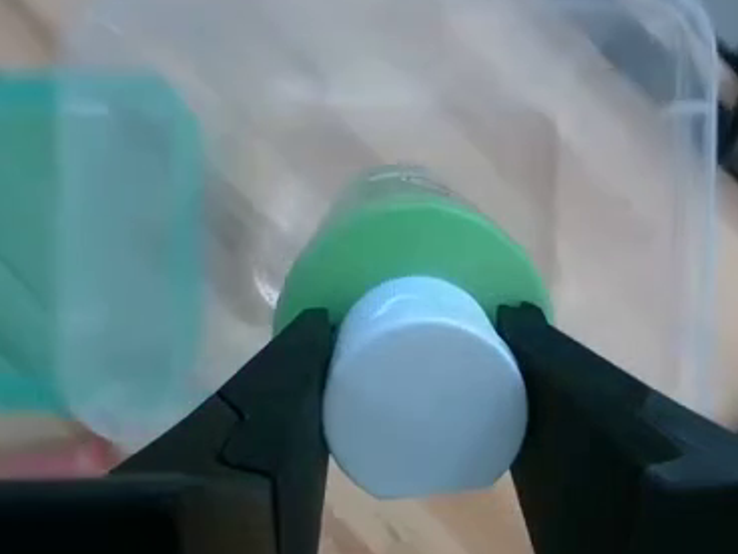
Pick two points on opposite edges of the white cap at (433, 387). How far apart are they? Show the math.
Physical size ≈ 2.6 cm
Opposite edges: (327, 387), (524, 387)
Size in the image = 524 - 327 = 197 px
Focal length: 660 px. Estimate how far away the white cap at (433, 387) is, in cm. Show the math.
Distance = focal length × physical size / size in the image = 660 × 2.6 / 197 = 8.7 cm
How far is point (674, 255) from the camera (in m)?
0.386
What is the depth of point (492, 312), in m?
0.107
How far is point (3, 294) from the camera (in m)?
0.423
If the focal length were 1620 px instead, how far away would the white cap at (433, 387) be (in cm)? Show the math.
Distance = focal length × physical size / size in the image = 1620 × 2.6 / 197 = 21.4 cm
